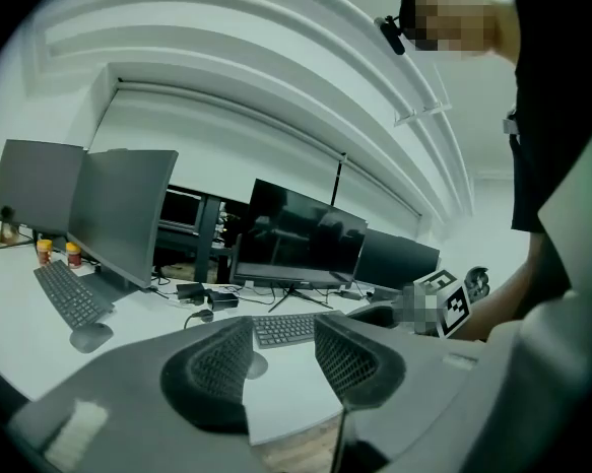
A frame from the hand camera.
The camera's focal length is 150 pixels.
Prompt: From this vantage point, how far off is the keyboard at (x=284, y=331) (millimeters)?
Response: 426

